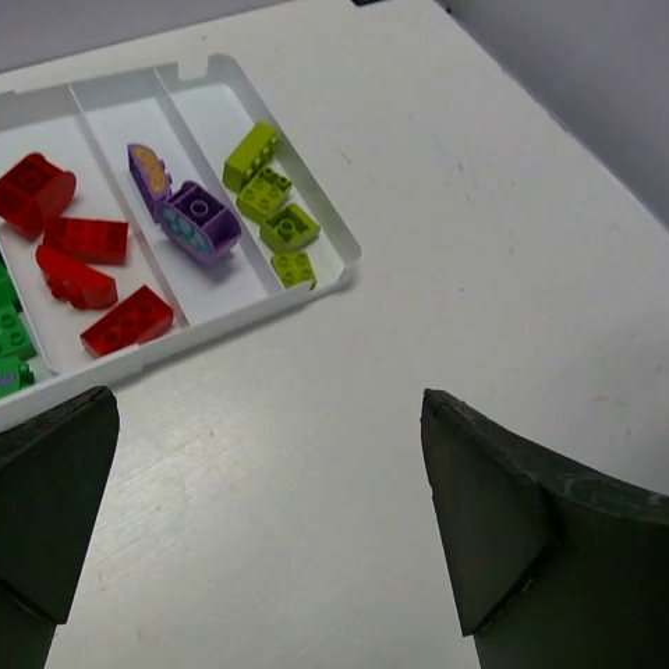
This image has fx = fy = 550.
**With respect to the gripper, is the white tray at pixel (81,124) located on the left or on the right?**
left

**Lateral offset direction of the purple lego at pixel (202,226) relative to the TCP: left or right?**
left

**how far do the fingers have to go forward to get to the white tray at pixel (81,124)
Use inches. A rough figure will do.**
15

**What left-right shift would put the TCP in line with the red lego at pixel (140,319) in inches? A rough figure will do. Use signs: + is right.**
-4

